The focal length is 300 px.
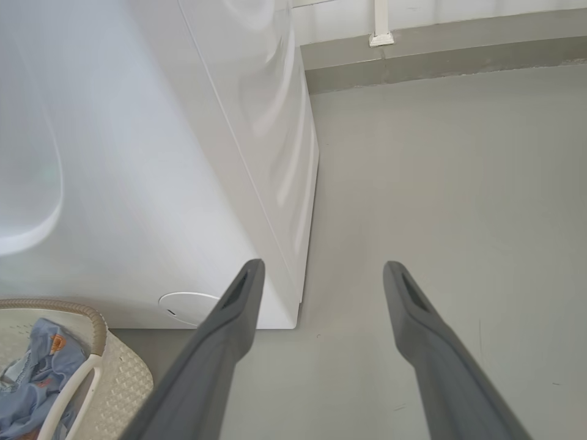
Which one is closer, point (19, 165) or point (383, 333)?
point (19, 165)

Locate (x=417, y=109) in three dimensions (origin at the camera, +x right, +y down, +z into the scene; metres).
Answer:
(0.305, -0.272, 0.725)

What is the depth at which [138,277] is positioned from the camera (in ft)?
1.06

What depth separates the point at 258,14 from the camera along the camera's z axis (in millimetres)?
312

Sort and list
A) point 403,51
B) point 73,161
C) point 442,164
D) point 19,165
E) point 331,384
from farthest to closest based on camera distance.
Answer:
point 403,51
point 442,164
point 331,384
point 19,165
point 73,161

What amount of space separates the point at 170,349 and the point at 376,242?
0.34 metres

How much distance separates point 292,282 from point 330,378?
0.402ft

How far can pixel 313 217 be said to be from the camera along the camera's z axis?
549 mm

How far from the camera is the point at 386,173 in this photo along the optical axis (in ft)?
1.94

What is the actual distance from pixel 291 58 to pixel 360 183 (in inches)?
10.08

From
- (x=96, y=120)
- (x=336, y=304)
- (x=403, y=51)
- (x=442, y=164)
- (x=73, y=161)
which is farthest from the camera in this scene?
(x=403, y=51)

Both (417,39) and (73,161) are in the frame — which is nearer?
(73,161)

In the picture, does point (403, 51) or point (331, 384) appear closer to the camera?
point (331, 384)

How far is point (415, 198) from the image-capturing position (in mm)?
528

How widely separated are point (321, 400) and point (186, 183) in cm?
28.7

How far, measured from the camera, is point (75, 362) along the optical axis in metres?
0.41

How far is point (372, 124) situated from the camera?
0.72 meters

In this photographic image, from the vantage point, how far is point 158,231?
0.26 m

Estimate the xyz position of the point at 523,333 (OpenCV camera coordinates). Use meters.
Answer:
(0.271, 0.135, 0.337)

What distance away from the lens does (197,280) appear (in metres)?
0.32

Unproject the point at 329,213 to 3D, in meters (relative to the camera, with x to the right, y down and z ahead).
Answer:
(0.067, -0.012, 0.549)

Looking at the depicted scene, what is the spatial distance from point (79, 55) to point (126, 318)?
35.7 cm

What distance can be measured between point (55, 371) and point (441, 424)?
0.50 m
